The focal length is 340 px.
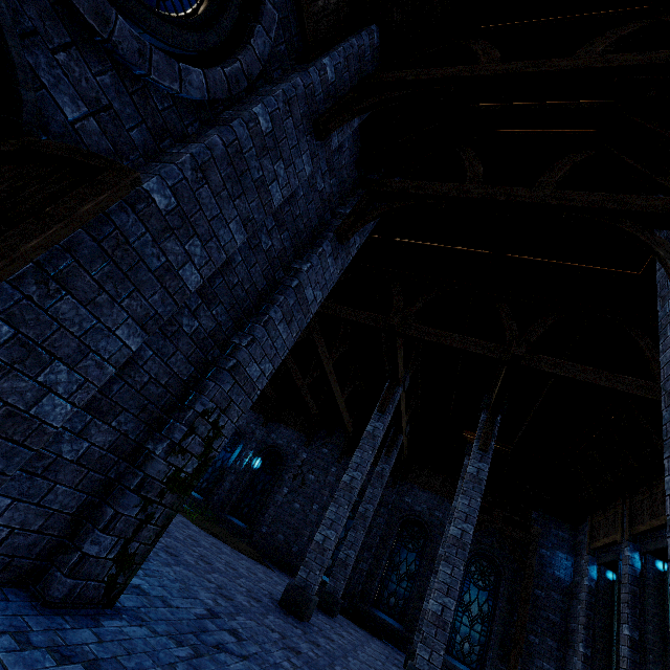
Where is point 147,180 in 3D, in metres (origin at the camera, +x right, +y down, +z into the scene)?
(-1.50, -1.23, 2.67)

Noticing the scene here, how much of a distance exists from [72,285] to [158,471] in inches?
81.3

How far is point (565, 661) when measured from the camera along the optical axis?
38.5 feet

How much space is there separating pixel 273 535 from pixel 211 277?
52.5 ft

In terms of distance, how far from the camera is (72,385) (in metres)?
2.50

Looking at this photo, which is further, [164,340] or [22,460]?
[164,340]

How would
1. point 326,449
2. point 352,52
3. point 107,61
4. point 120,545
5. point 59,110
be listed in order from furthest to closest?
1. point 326,449
2. point 352,52
3. point 120,545
4. point 107,61
5. point 59,110

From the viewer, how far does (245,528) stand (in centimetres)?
1620

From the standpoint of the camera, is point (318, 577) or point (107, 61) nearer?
point (107, 61)

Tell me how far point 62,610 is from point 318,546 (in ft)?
22.3

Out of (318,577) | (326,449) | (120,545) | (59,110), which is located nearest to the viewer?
(59,110)

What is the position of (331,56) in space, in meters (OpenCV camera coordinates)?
(-0.05, -3.51, 4.21)

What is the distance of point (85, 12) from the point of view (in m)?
2.23

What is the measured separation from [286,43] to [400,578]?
58.2 ft

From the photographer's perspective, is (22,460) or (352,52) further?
(352,52)

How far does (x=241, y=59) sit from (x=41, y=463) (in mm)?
4131

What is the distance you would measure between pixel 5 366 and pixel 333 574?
12517mm

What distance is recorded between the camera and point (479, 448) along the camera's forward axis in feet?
30.4

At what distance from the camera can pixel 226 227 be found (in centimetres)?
340

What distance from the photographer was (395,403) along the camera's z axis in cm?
1092

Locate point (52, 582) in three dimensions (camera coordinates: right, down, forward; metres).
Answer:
(-2.41, 2.11, 2.86)

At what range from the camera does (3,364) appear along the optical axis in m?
2.11

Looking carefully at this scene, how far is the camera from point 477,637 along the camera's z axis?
12.9m
